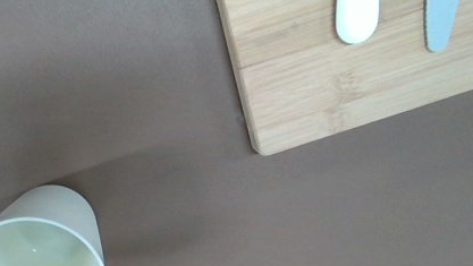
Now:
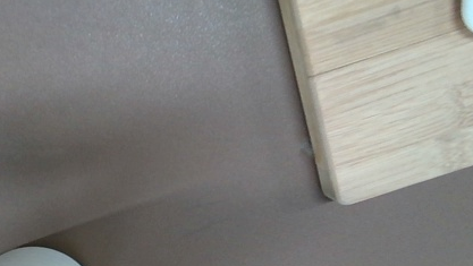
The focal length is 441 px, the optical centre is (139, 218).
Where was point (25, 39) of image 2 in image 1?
[46, 39]
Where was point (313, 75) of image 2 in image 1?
[241, 67]
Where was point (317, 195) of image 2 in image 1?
[248, 148]
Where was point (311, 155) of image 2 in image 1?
[243, 121]
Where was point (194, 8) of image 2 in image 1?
[162, 19]
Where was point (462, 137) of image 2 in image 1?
[341, 110]
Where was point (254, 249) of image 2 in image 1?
[205, 187]
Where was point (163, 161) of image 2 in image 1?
[141, 125]
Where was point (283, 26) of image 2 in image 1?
[223, 32]
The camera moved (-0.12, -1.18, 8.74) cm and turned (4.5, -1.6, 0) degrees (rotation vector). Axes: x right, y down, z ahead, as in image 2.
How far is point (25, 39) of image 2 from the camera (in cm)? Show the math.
Match in image 1: (46, 39)
Lens distortion: small
Without the rotation = (46, 39) rotated by (-4.5, 1.6, 0) degrees = (61, 79)
Shift in y = 79 − 39 = 40 px
Pixels from centre = 79 − 218 = -139 px
Depth = (focal length × move down − pixels from centre × move ahead) ÷ shift = (441 × (-1.18) − (-139) × 8.74) ÷ 40 = (-520.38 − (-1214.86)) ÷ 40 = 694.48 ÷ 40 = 17.4 cm
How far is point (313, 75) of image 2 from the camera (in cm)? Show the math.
Match in image 1: (241, 67)
Lens distortion: small
Without the rotation = (241, 67) rotated by (-4.5, 1.6, 0) degrees = (252, 104)
Shift in x = 252 − 313 = -61 px
Pixels from centre = 252 − 139 = 113 px
Depth = (focal length × move right − pixels from centre × move ahead) ÷ shift = (441 × (-0.12) − 113 × 8.74) ÷ (-61) = (-52.92 − 987.62) ÷ (-61) = -1040.54 ÷ (-61) = 17.1 cm
